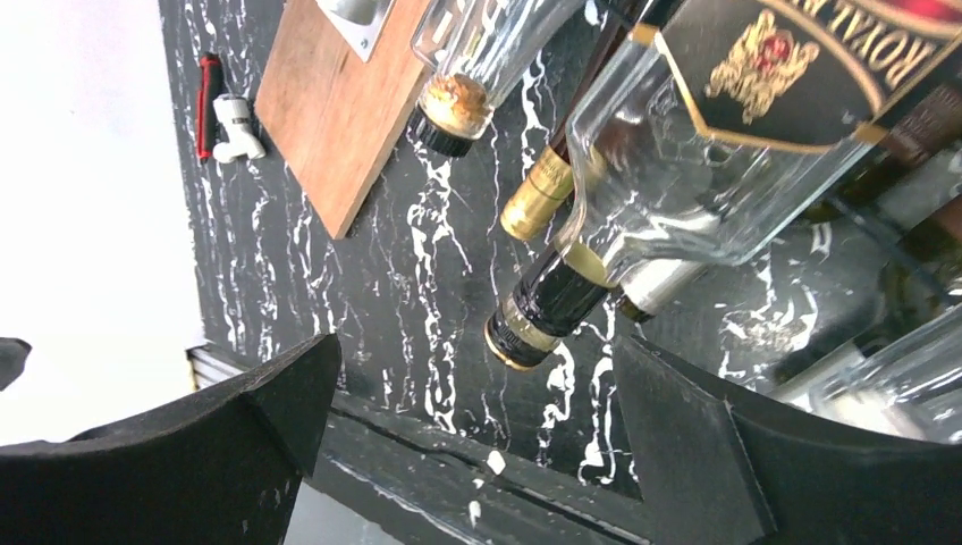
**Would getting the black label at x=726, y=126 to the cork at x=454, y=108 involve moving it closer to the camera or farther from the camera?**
Farther

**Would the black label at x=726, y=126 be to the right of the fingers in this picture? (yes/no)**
Yes

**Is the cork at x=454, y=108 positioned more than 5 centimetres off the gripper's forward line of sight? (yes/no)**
No

